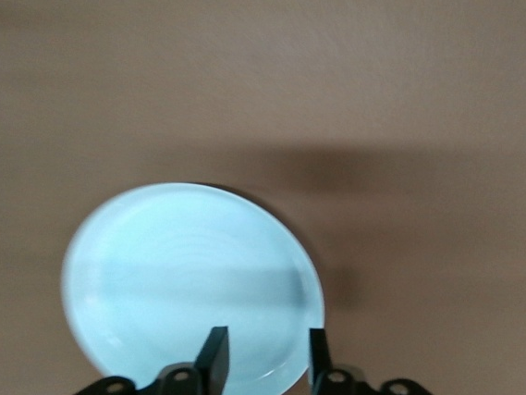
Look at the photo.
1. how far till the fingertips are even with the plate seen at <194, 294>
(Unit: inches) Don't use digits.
Four inches
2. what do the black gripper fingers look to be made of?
They look like hard black plastic or metal.
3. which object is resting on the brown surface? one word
plate
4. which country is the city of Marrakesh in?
Marrakesh is in Morocco.
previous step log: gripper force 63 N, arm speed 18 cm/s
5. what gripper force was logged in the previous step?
63 N
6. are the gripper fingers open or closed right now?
open
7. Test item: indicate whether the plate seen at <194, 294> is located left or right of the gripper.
Left
